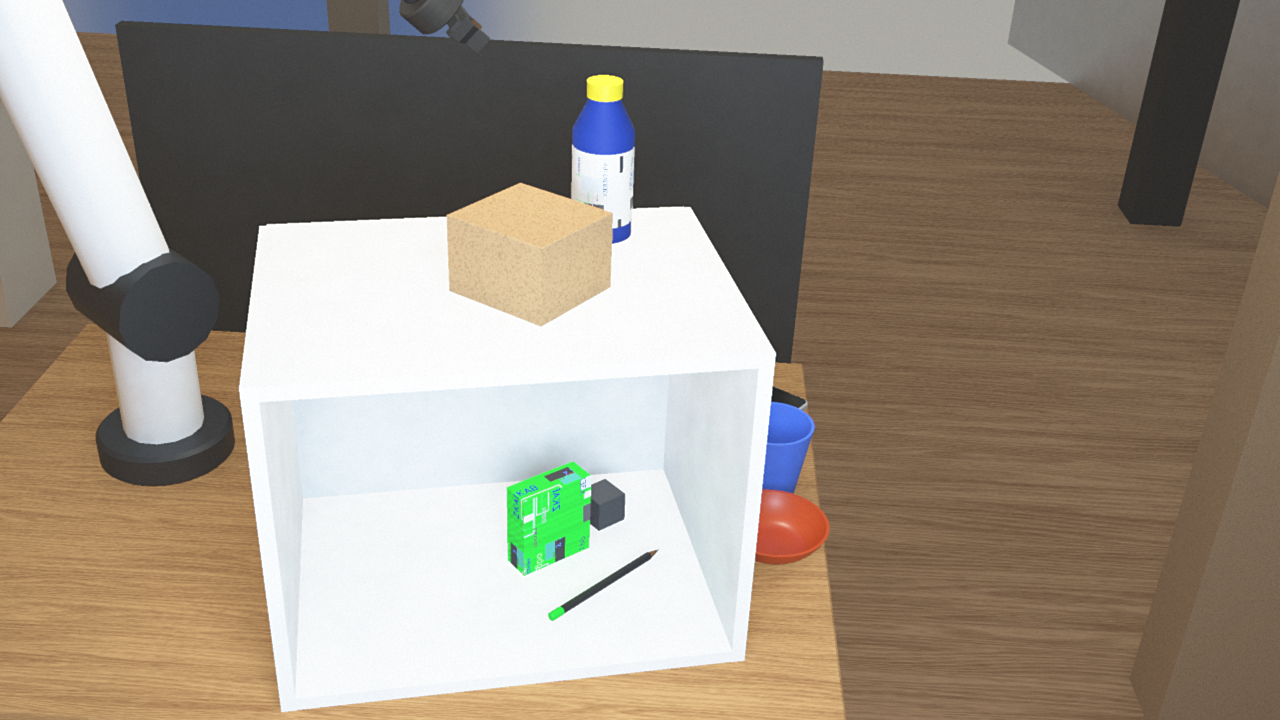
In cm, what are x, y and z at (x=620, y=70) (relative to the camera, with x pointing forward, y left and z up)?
(166.0, 2.5, 36.6)

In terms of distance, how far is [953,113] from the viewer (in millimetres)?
5254

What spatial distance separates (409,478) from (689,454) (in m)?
0.285

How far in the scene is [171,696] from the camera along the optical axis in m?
1.067

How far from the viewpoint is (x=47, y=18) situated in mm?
1082

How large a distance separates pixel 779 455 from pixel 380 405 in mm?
391

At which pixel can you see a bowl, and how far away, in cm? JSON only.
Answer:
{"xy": [788, 528], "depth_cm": 128.8}

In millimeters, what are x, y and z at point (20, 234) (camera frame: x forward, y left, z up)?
(3443, 1627, 330)

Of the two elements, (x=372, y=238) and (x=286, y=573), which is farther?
(x=372, y=238)

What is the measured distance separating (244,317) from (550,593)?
0.878 meters

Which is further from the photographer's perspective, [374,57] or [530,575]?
[374,57]

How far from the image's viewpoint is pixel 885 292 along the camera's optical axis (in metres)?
3.813

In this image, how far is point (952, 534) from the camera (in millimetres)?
2803

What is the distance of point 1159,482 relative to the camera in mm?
3007

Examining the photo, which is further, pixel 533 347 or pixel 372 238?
pixel 372 238

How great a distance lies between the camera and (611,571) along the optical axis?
1.209 metres

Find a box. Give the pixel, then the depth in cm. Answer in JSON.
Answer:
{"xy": [548, 517], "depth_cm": 118.5}

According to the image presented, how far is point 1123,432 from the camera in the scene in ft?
10.467

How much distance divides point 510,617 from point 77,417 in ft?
1.937
